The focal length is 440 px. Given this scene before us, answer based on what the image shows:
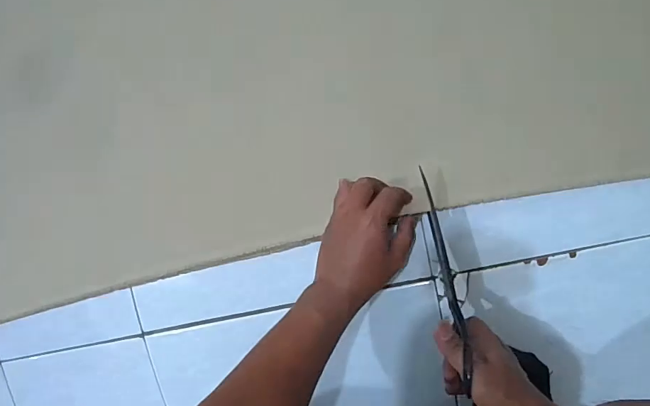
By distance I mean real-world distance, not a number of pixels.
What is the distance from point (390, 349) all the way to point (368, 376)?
0.142 ft

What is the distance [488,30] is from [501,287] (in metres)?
0.29

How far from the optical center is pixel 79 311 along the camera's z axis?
56.6 cm

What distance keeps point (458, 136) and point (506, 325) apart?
0.733 feet

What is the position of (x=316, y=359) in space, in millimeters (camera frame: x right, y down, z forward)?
(-9, 134, 360)

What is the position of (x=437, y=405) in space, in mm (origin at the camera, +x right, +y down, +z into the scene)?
(134, 244, 473)

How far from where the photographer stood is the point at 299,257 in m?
0.55

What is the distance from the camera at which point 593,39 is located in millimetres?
394

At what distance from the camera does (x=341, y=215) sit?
430 millimetres

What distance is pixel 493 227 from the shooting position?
0.47 metres

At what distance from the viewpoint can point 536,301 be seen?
1.480 ft

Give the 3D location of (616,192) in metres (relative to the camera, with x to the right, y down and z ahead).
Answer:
(0.341, -0.026, 0.434)

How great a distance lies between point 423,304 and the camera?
0.48m

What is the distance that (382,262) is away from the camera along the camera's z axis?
0.42 meters

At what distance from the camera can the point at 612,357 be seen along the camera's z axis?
16.77 inches
